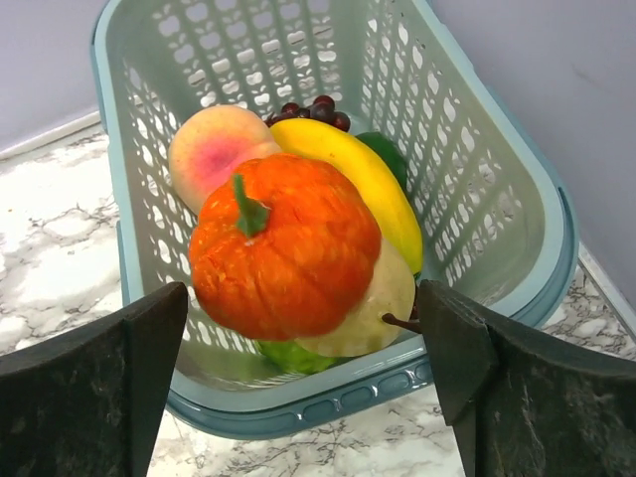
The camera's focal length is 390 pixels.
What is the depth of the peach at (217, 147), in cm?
24.1
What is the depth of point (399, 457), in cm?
28.6
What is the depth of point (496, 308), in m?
0.147
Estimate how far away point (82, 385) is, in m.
0.081
